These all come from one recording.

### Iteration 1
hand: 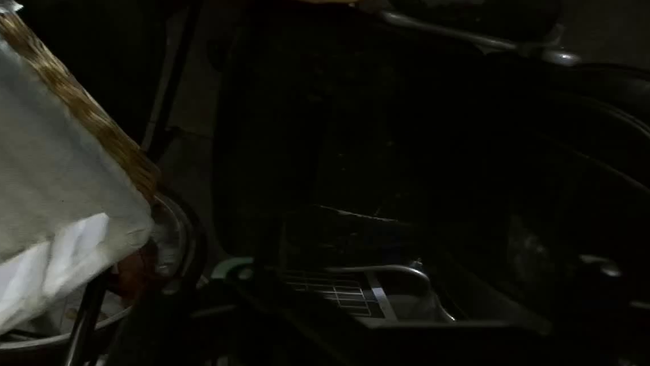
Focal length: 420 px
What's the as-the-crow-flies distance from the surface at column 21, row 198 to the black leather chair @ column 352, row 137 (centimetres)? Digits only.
57.3

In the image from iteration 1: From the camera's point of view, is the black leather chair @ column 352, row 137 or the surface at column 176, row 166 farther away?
surface at column 176, row 166

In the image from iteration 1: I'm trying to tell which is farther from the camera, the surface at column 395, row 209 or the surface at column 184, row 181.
surface at column 184, row 181


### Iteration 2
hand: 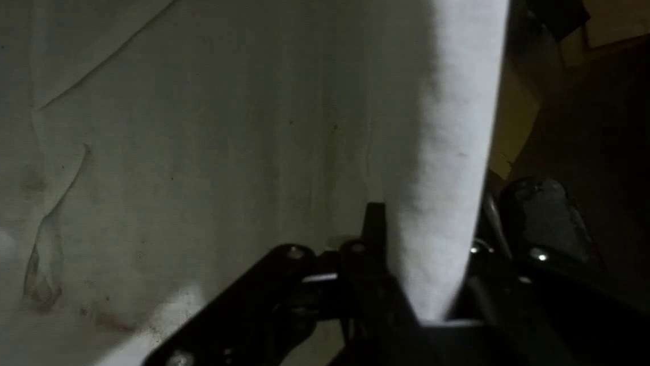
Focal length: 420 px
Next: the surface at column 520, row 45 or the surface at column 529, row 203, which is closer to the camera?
surface at column 529, row 203

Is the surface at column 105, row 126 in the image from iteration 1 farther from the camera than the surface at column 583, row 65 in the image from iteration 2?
No.

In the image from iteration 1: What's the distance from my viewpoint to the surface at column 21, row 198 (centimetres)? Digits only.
39.4

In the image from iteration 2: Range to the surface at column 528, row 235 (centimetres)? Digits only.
43.2

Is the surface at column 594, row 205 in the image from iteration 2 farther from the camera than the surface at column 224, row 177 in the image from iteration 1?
Yes.

